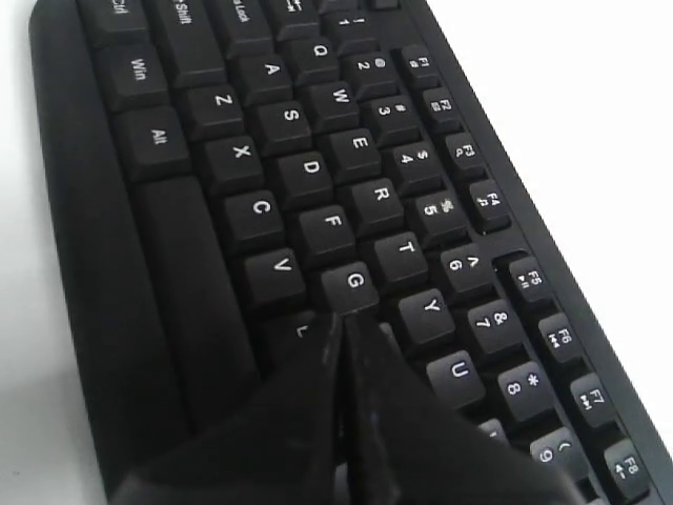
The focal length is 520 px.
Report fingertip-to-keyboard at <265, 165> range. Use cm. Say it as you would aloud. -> seven centimetres
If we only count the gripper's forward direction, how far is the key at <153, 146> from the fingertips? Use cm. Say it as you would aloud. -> five centimetres
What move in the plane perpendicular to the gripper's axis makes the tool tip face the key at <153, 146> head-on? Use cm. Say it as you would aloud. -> left by five centimetres, up by four centimetres
